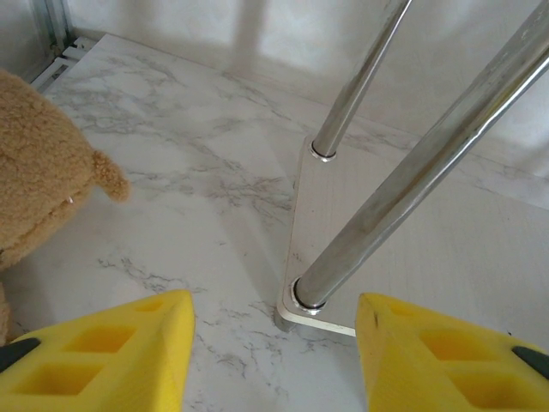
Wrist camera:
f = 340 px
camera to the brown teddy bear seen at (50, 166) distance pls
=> 23.8 centimeters.
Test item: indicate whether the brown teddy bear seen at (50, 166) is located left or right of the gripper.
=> Left.
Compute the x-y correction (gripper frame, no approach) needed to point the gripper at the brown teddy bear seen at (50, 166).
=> Left by 16.3 centimeters, then down by 2.1 centimeters.
